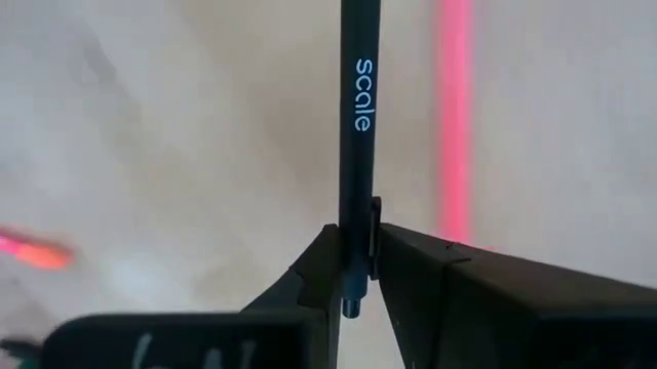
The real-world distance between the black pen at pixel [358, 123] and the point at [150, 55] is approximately 13.1 cm.
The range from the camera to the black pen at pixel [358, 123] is 8.6 cm.
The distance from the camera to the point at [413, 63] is 15.5 cm.
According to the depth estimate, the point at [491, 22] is 14.8 cm from the camera.
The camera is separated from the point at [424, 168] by 17.0 cm.
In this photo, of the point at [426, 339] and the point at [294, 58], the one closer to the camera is the point at [426, 339].
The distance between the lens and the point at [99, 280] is 20.5 cm.
